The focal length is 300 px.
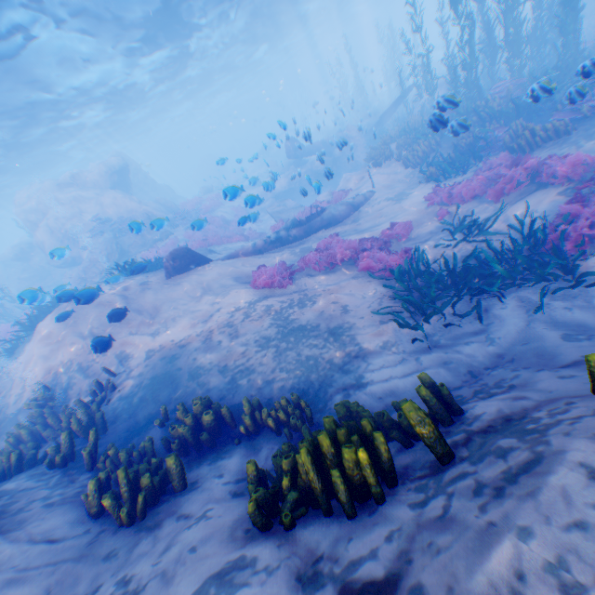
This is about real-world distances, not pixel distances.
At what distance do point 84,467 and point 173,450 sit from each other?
1.50 metres

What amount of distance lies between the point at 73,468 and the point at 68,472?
0.15m

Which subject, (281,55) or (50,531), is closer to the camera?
(50,531)

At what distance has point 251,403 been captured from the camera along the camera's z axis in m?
6.27

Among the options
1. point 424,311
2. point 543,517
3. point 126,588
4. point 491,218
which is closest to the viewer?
point 543,517

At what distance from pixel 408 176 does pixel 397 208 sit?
3827 millimetres

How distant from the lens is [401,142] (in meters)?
17.1

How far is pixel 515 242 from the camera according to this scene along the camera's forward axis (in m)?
6.91

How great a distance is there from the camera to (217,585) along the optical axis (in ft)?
7.73

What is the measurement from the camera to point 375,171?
55.3ft

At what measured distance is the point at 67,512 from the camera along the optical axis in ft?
13.7

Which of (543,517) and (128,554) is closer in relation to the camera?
(543,517)

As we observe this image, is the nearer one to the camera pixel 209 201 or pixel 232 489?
pixel 232 489

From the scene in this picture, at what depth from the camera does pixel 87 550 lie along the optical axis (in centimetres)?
347

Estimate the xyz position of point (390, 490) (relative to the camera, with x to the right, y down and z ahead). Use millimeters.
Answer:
(888, 1852, 2855)

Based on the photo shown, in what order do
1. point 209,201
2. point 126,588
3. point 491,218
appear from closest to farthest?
point 126,588 < point 491,218 < point 209,201

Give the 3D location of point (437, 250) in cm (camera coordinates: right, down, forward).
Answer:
(408, -137, 868)

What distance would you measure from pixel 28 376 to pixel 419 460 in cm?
1190

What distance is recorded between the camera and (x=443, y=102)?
8430 mm

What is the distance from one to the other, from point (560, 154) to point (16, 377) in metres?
18.5

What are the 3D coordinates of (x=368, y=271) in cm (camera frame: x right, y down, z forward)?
(205, -74, 859)

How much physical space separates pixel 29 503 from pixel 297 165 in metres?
29.1

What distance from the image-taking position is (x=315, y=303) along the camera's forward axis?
8.58 m
